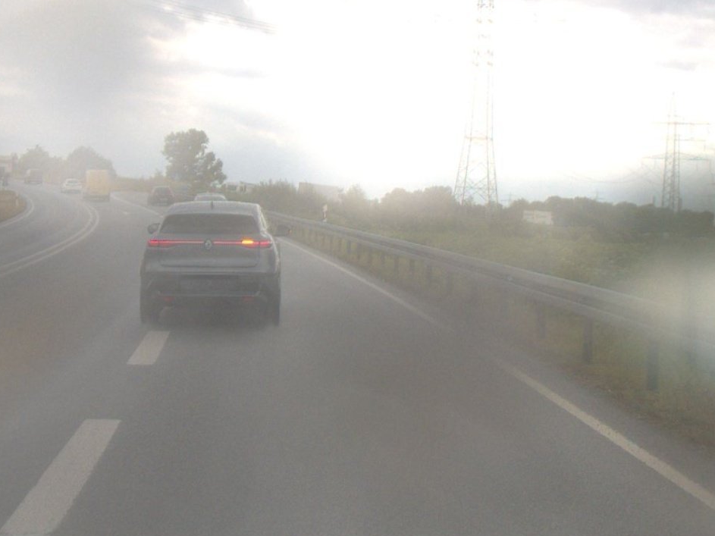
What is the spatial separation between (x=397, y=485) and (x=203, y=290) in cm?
743

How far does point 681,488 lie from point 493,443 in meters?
1.48

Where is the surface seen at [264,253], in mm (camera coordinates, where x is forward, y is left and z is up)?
(14125, 1076, 157)

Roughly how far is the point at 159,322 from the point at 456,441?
6.51 metres

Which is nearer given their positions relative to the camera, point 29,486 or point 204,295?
point 29,486

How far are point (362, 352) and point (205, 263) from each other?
2202mm

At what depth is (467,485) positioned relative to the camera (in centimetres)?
694

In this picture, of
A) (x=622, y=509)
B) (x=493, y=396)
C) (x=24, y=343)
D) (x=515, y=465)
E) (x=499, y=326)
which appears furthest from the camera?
(x=499, y=326)

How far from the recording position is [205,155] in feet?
45.3

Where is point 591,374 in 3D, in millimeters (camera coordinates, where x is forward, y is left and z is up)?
(11568, -2174, -943)

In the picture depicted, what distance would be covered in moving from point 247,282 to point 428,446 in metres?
6.37

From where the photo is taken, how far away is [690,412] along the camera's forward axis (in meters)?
9.59

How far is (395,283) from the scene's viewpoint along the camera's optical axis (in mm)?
24050

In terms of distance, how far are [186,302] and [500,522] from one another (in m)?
8.36

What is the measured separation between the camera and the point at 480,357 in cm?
1254

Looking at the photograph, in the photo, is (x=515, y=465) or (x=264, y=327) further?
(x=264, y=327)

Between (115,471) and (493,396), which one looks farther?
(493,396)

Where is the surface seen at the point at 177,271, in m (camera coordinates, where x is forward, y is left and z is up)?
(13.94, 2.06, -0.04)

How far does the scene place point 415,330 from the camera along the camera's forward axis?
602 inches

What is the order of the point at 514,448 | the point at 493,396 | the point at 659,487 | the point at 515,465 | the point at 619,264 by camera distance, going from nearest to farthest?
1. the point at 659,487
2. the point at 515,465
3. the point at 514,448
4. the point at 493,396
5. the point at 619,264

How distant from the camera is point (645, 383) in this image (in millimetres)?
10960

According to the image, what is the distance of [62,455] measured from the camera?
25.4ft

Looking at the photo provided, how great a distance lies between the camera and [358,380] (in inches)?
428
